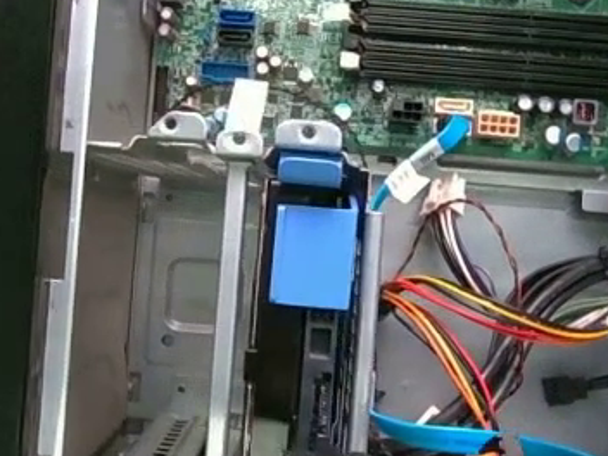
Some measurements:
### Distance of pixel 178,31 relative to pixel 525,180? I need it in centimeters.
17.8 cm

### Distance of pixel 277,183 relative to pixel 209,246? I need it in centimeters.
15.9 cm

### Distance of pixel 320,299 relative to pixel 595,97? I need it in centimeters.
20.5 cm

